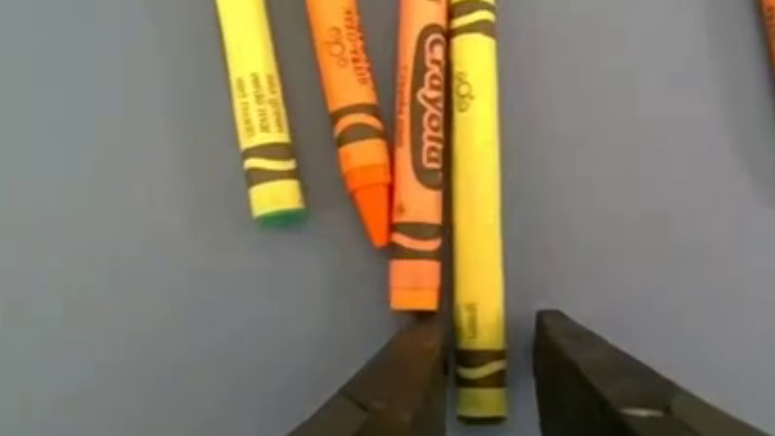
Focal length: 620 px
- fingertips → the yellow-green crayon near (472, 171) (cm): 3.3
